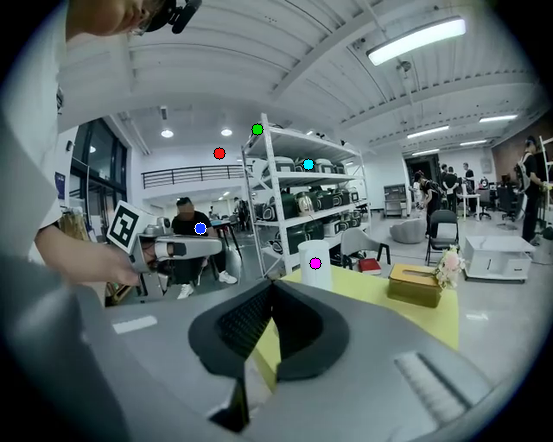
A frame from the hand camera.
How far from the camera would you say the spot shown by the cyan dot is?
1.45m.
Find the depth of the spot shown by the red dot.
6.65m.
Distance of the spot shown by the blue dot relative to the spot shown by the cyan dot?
1.59m.
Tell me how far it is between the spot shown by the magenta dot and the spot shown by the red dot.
7.91m.
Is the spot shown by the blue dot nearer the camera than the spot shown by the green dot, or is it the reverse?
The spot shown by the green dot.
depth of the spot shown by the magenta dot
0.51m.
